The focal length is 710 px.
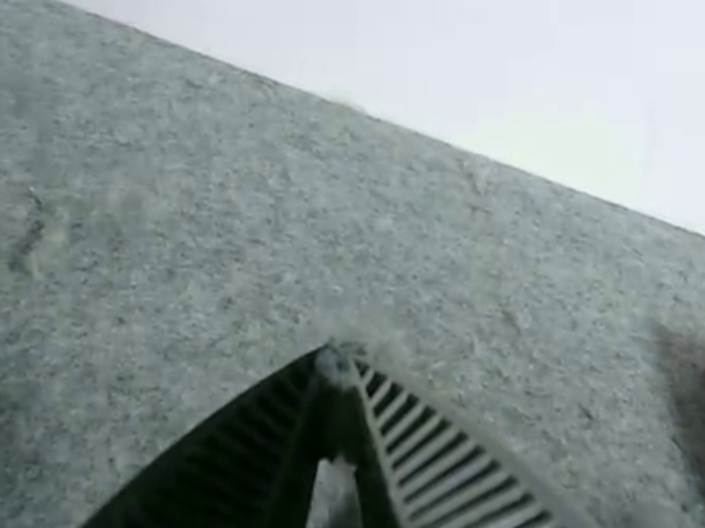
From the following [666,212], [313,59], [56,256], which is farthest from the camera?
[666,212]

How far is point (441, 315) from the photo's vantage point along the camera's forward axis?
0.333 meters

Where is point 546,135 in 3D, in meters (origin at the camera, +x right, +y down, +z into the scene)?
(0.128, -0.085, 0.465)

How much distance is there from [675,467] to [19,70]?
0.362m

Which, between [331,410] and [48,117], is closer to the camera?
[331,410]

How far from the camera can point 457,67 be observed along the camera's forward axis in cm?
43.9

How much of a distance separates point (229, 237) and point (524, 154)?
0.778 ft

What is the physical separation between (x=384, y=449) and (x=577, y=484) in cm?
20.8

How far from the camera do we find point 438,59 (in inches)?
17.20

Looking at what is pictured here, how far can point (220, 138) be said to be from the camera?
379mm

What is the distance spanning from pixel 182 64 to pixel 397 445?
36.5 centimetres

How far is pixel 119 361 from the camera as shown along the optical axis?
25.2 cm

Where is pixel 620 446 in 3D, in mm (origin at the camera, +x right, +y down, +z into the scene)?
(116, 79, 308)

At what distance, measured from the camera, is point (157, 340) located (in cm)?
26.4

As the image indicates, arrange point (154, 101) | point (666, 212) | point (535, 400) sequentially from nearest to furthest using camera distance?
1. point (535, 400)
2. point (154, 101)
3. point (666, 212)

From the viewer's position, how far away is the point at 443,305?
0.339 metres

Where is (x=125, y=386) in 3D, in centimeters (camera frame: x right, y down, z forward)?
(-7.6, 4.1, 24.5)

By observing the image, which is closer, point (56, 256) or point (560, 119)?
point (56, 256)

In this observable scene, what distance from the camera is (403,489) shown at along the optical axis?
3.68 inches

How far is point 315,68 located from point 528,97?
0.136 meters

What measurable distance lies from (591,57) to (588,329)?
0.570 feet

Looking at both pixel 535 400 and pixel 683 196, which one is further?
pixel 683 196

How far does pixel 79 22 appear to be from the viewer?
415 mm
